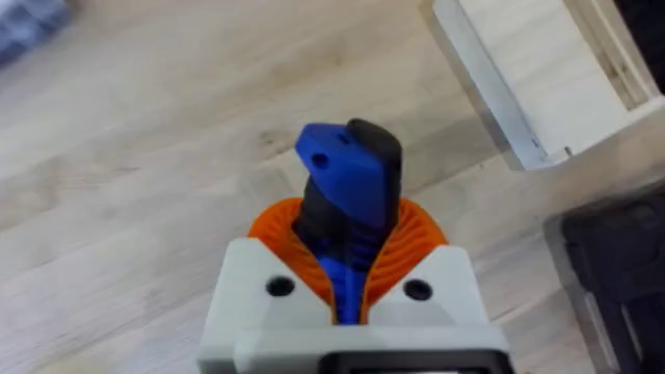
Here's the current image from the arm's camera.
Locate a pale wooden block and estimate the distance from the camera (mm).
(540, 84), 329 mm
